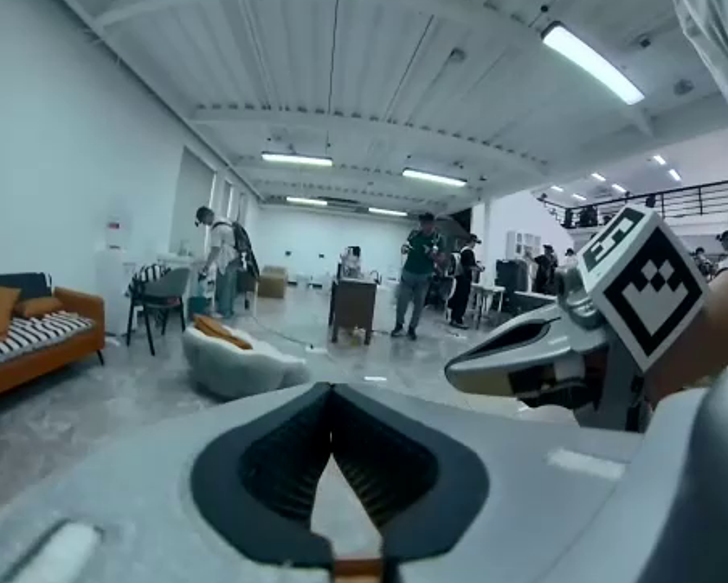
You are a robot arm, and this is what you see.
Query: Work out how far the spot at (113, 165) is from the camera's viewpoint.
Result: About 1.44 metres from the camera.
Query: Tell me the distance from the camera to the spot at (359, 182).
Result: Its depth is about 4.79 metres.
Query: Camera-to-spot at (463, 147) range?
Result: Roughly 3.08 metres.
